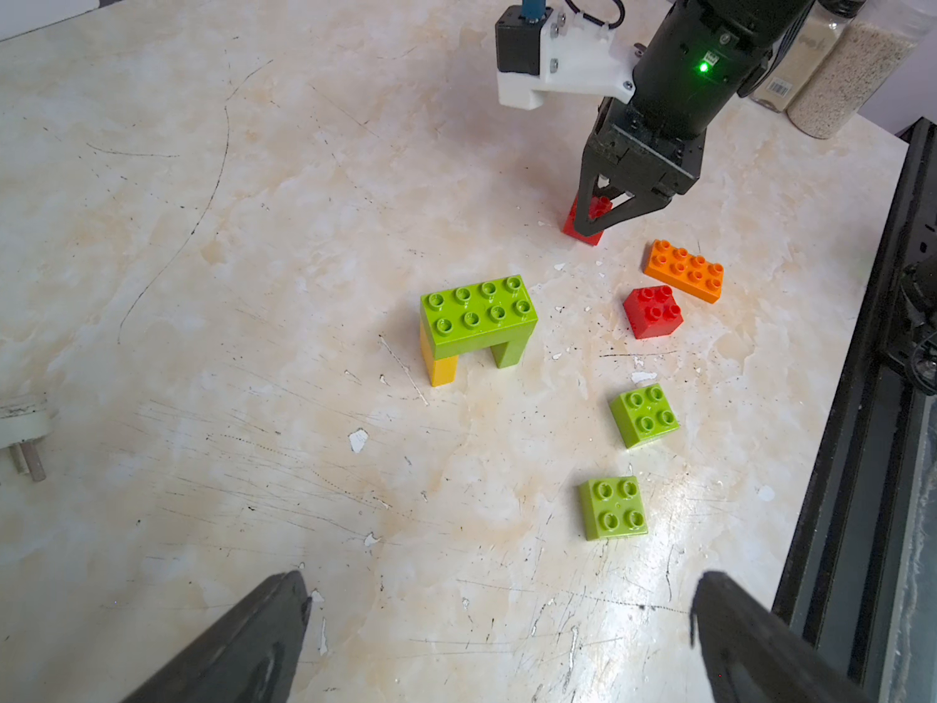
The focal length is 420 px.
Operator: For my lab report, what is the width of the green brick @ x=610, y=497?
(A) 1.8 cm
(B) 0.5 cm
(C) 0.9 cm
(D) 3.6 cm
Robot: D
Operator: How far off is the green brick @ x=610, y=497 from the yellow leg @ x=443, y=369?
(A) 12.3 cm
(B) 22.4 cm
Robot: A
